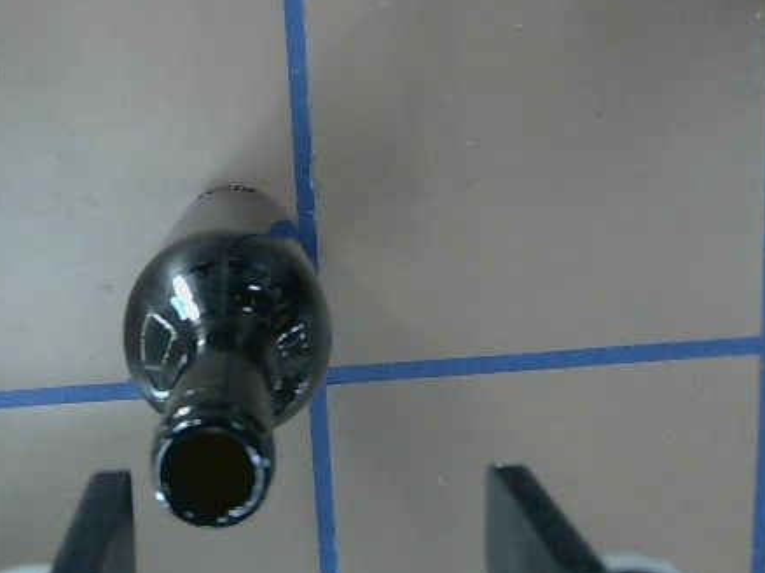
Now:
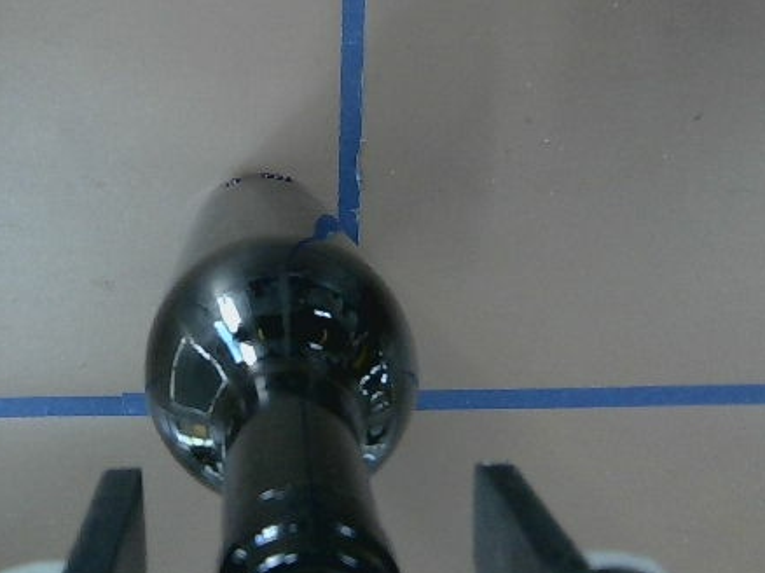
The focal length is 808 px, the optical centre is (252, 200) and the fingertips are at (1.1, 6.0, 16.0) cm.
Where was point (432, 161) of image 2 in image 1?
[373, 166]
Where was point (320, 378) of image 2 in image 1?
[249, 334]
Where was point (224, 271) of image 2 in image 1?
[178, 259]
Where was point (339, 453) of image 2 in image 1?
[249, 377]
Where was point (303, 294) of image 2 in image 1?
[239, 274]
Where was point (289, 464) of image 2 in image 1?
[208, 382]
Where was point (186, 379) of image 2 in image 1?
[151, 345]
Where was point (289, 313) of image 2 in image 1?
[227, 288]
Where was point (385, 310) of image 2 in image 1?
[306, 284]
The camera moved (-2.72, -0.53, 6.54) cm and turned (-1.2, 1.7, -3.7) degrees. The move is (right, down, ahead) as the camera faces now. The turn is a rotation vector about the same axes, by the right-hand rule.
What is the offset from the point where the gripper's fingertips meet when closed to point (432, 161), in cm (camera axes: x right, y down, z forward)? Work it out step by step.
In image 1: (373, 166)
Lens distortion: small
Without the rotation = (373, 166) rotated by (1.2, -1.7, 3.7) degrees = (351, 156)
Disparity in x = 351 - 432 = -81 px
Pixels from centre = 351 - 252 = 99 px
Depth = (focal length * move right - pixels from centre * move ahead) / disparity = (808 * (-2.72) - 99 * 6.54) / (-81) = (-2197.76 - 647.46) / (-81) = -2845.22 / (-81) = 35.1 cm
Right of the camera = (x - centre x) * depth / focal length = (432 - 252) * 35.1 / 808 = 7.8 cm
Down from the camera = (y - centre y) * depth / focal length = (161 - 200) * 35.1 / 808 = -1.7 cm
Offset = (right, down, depth) - fingertips = (7.8, -1.7, 35.1) - (1.1, 6.0, 16.0) = (6.7, -7.7, 19.1) cm
Would closing now pinch that exact spot? no
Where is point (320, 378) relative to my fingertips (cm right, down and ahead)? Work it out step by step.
In image 1: (249, 334)
Lens distortion: small
Without the rotation = (249, 334) rotated by (1.2, -1.7, 3.7) degrees = (217, 316)
Disparity in x = 217 - 320 = -103 px
Pixels from centre = 217 - 252 = -35 px
Depth = (focal length * move right - pixels from centre * move ahead) / disparity = (808 * (-2.72) - (-35) * 6.54) / (-103) = (-2197.76 - (-228.9)) / (-103) = -1968.86 / (-103) = 19.1 cm
Right of the camera = (x - centre x) * depth / focal length = (320 - 252) * 19.1 / 808 = 1.6 cm
Down from the camera = (y - centre y) * depth / focal length = (378 - 200) * 19.1 / 808 = 4.2 cm
Offset = (right, down, depth) - fingertips = (1.6, 4.2, 19.1) - (1.1, 6.0, 16.0) = (0.5, -1.8, 3.1) cm
Would closing now pinch that exact spot? no
